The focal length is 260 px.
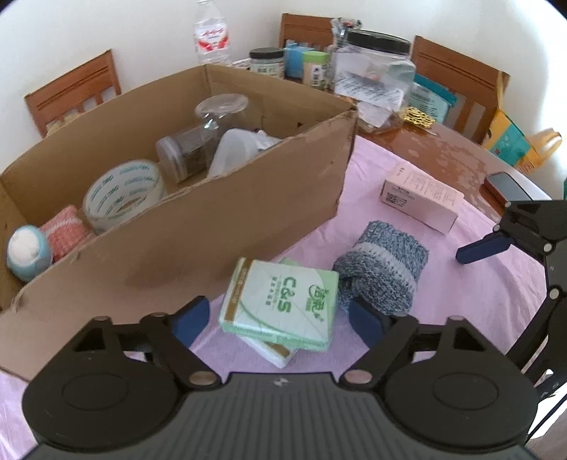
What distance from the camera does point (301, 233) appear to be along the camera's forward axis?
210mm

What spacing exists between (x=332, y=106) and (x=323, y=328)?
149 millimetres

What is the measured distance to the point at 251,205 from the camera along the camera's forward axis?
0.14 m

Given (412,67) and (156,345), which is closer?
(156,345)

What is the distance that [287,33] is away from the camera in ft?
3.38

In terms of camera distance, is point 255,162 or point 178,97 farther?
point 178,97

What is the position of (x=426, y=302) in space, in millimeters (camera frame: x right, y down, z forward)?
(113, 50, 178)

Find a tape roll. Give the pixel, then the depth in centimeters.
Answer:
(124, 196), 24.5 centimeters

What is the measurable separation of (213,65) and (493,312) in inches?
14.83

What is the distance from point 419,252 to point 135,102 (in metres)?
0.31

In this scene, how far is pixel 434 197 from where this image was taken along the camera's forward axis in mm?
209

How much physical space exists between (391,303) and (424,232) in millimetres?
114

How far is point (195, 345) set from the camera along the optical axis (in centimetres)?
16.2

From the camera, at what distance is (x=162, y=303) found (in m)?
0.14

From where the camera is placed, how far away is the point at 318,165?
0.16m

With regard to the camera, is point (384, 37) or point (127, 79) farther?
point (127, 79)

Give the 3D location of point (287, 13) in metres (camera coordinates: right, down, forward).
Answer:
(0.036, -1.123, 0.961)

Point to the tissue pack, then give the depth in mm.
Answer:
[280, 301], 141 mm

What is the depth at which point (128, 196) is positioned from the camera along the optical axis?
24.9 cm
